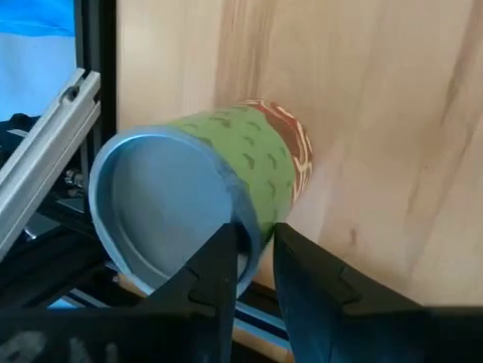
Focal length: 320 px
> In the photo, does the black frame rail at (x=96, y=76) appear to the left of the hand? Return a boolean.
true
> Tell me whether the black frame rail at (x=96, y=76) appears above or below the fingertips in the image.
In the image, the black frame rail at (x=96, y=76) is above the fingertips.
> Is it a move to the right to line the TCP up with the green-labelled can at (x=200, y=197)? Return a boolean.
false
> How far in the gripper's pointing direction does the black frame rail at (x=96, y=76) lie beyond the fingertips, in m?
Something like 0.116 metres.
